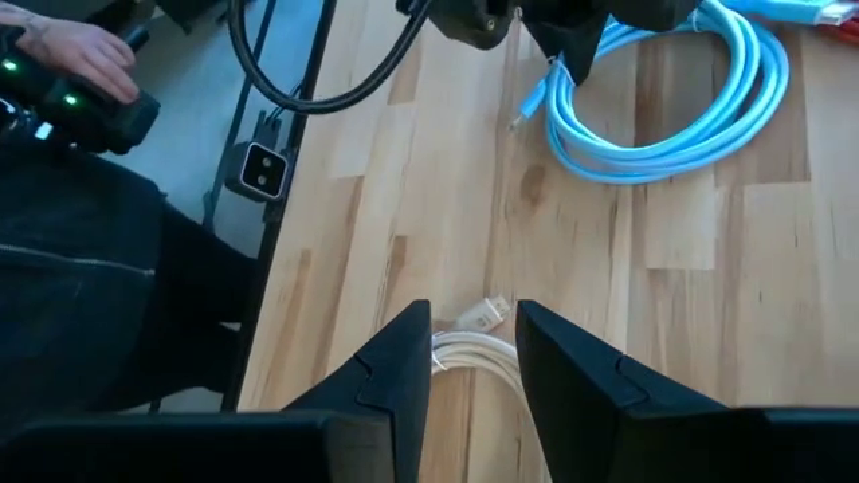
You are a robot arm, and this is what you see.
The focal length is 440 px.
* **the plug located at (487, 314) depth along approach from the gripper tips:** 15.6 cm.
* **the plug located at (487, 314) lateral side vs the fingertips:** Right.
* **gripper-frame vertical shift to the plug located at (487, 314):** 9.1 cm down.
